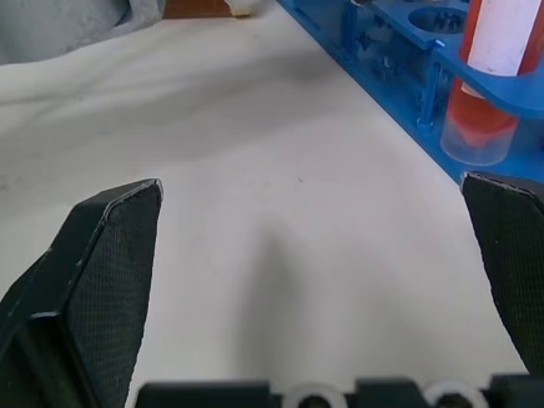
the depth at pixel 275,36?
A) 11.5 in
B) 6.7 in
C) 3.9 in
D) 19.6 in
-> A
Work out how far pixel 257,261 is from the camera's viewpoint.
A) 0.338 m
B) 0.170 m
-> B
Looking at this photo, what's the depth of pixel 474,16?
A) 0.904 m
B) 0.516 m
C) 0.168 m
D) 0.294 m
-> C
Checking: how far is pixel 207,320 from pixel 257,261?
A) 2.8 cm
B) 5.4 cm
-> A
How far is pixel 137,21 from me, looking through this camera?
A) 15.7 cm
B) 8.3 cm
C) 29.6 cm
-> A
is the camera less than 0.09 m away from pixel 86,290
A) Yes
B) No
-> A
